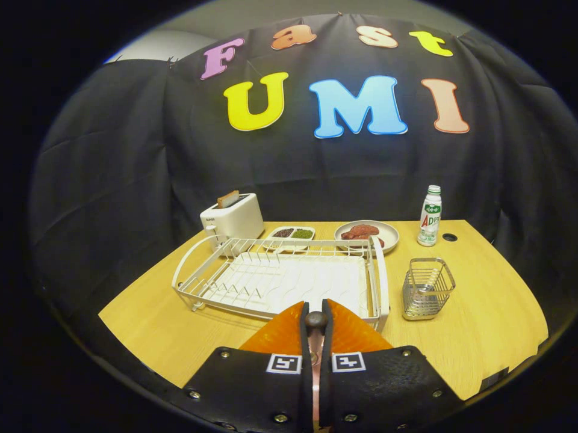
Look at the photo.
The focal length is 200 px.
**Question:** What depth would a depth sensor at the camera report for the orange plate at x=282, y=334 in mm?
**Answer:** 89 mm.

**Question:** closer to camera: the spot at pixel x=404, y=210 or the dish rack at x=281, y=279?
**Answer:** The dish rack at x=281, y=279.

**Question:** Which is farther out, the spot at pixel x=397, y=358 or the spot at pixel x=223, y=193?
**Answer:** The spot at pixel x=223, y=193.

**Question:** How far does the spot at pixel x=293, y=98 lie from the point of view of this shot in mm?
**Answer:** 647 mm.

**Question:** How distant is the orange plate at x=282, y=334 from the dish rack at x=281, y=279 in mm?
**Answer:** 366 mm.

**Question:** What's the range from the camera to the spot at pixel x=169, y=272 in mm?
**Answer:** 538 mm.

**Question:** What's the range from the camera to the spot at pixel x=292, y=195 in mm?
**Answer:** 792 mm.

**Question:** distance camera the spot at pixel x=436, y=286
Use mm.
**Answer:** 274 mm.

